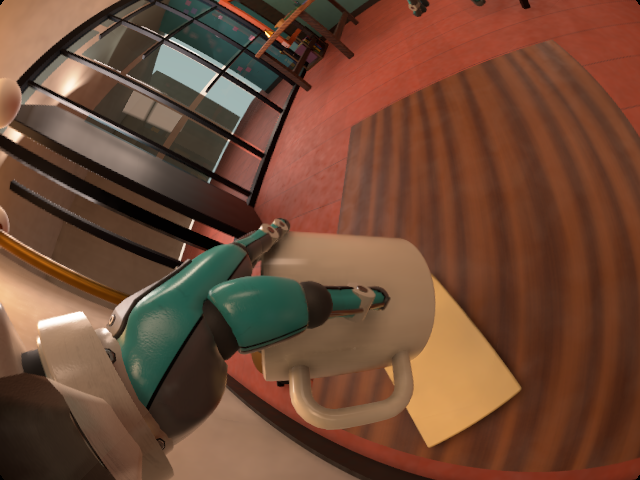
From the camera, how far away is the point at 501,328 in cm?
18.6

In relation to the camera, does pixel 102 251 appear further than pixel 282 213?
Yes

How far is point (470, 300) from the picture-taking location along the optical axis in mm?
225

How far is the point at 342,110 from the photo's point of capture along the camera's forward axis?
1652 millimetres

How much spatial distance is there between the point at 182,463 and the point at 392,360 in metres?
0.712

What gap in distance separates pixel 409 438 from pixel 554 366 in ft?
0.589

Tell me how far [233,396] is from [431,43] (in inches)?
101.30

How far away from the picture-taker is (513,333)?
0.569 feet

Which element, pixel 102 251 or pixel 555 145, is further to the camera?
pixel 102 251

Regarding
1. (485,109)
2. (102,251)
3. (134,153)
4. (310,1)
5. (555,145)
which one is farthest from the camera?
(102,251)

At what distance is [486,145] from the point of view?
26.4cm

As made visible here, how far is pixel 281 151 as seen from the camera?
2.270 m

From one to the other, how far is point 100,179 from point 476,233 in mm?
6995

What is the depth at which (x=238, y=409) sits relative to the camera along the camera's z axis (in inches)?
35.60

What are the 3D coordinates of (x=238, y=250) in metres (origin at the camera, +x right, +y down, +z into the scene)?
(-0.029, 0.004, 0.082)

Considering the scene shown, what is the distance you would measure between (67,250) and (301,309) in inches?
262.60

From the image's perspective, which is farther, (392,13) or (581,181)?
(392,13)

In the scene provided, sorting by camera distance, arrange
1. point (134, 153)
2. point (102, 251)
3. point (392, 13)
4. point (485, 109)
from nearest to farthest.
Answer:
point (485, 109) < point (134, 153) < point (392, 13) < point (102, 251)

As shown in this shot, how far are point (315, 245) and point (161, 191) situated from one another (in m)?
1.338

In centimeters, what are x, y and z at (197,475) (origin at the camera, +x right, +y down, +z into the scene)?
(-31.2, 60.0, 33.6)

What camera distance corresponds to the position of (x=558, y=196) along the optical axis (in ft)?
0.562

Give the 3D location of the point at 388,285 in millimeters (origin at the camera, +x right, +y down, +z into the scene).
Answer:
(37, 24, 123)

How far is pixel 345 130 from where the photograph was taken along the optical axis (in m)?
1.495
